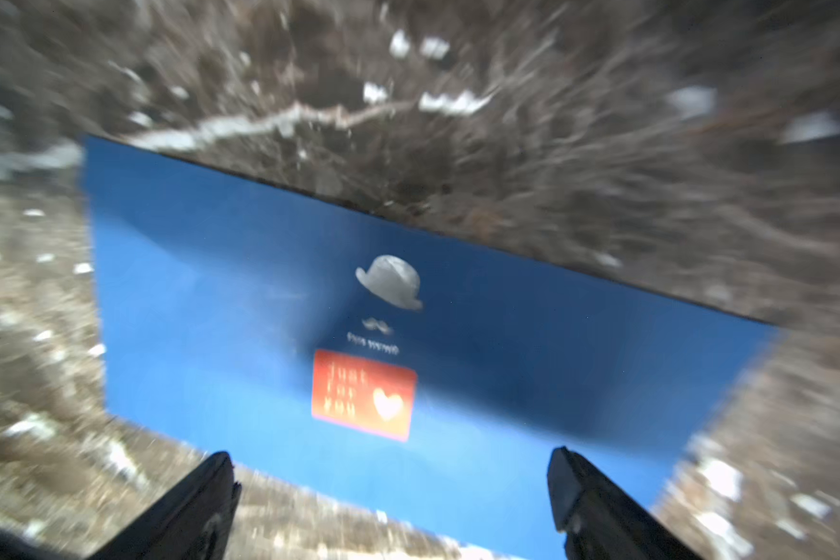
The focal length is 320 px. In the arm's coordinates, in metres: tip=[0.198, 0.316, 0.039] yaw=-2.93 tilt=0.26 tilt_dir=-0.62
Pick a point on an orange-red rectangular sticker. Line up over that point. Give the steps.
Orange-red rectangular sticker: pixel (362, 389)
Going straight down, the gripper lands at: (404, 410)
Offset right in the image ≈ -0.016 m
Offset up in the image ≈ 0.007 m
Image right, in the arm's axes = (cos(yaw), sin(yaw)) = (cos(-2.93), sin(-2.93)) = (-0.978, -0.210)
Image up, in the arm's axes = (-sin(yaw), cos(yaw)) = (0.210, -0.978)
Move = offset right × image right + offset up × image up = -0.016 × (-0.978, -0.210) + 0.007 × (0.210, -0.978) = (0.017, -0.003) m
Target = tip + move = (0.198, 0.316) + (0.017, -0.003) = (0.215, 0.313) m
Distance to move = √(0.017² + (-0.003)²) = 0.017 m
Already lined up (within 0.02 m)? 0.017 < 0.02, so yes
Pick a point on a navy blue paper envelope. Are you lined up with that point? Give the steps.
Navy blue paper envelope: pixel (250, 281)
Going straight down, the gripper lands at: (404, 410)
Offset right in the image ≈ -0.055 m
Offset up in the image ≈ 0.044 m
Image right, in the arm's axes = (cos(yaw), sin(yaw)) = (cos(-2.93), sin(-2.93)) = (-0.978, -0.210)
Image up, in the arm's axes = (-sin(yaw), cos(yaw)) = (0.210, -0.978)
Move = offset right × image right + offset up × image up = -0.055 × (-0.978, -0.210) + 0.044 × (0.210, -0.978) = (0.063, -0.031) m
Target = tip + move = (0.198, 0.316) + (0.063, -0.031) = (0.261, 0.285) m
Distance to move = √(0.063² + (-0.031)²) = 0.070 m
Lined up (within 0.02 m)? 0.070 ≥ 0.02, so no
